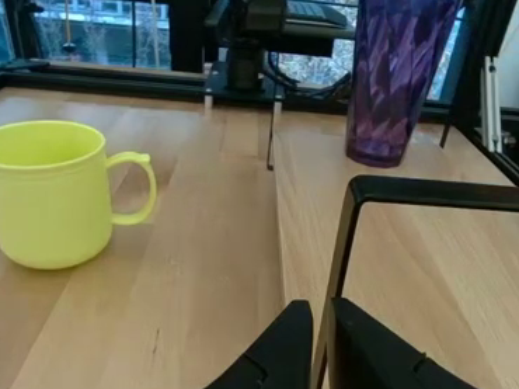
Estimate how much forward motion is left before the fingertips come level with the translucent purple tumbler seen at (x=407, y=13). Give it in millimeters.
340 mm.
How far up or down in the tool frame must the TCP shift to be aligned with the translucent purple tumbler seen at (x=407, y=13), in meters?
0.107 m up.
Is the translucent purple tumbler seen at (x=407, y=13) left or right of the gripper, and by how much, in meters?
0.100 m to the right.
